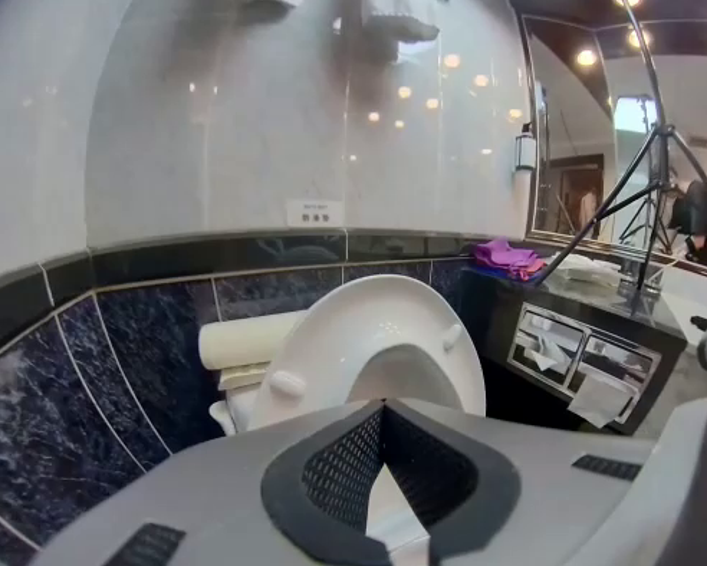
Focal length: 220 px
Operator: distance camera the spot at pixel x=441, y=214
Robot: roughly 0.486 meters
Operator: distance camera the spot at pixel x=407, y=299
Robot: roughly 0.255 meters
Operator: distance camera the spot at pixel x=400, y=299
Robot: roughly 0.252 meters
